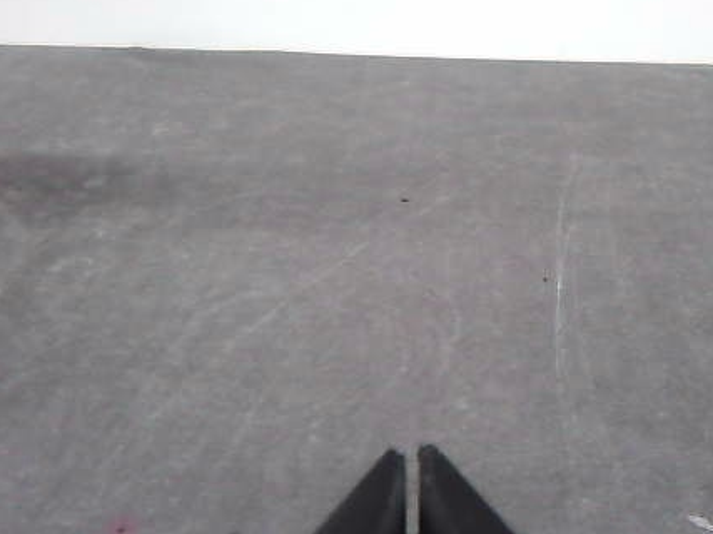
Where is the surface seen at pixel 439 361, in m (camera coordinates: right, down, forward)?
(0.036, 0.041, 0.324)

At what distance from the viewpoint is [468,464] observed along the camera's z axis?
27.3 centimetres

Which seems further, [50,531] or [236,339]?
[236,339]

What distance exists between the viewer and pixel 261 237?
41.5 centimetres

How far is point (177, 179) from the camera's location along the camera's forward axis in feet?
1.563

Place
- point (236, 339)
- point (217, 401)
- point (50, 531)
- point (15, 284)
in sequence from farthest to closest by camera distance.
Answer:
point (15, 284) > point (236, 339) > point (217, 401) > point (50, 531)

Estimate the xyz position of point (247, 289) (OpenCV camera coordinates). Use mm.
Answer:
(-52, 11, 370)

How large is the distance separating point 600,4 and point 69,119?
1.470 feet

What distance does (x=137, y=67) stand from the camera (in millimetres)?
658

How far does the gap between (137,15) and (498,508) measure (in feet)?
1.920

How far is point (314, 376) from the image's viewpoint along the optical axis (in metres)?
0.315

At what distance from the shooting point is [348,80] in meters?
0.637

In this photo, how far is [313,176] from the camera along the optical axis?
0.483 meters

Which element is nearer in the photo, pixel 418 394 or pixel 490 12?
pixel 418 394

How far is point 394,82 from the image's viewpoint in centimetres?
63.9

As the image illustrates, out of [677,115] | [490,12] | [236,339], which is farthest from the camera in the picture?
[490,12]

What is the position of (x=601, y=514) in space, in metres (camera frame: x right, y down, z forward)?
(0.084, 0.085, 0.252)

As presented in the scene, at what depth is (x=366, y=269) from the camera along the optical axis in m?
0.387

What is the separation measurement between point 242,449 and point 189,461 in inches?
0.75

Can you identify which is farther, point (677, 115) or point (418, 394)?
point (677, 115)

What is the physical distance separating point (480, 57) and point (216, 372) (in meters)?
0.476

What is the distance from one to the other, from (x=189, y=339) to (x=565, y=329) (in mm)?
170
